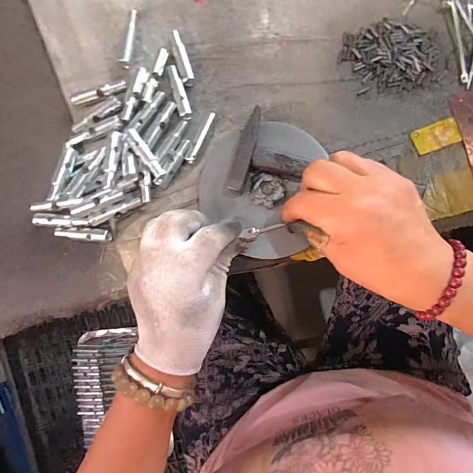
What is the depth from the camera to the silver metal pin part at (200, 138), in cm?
30.4
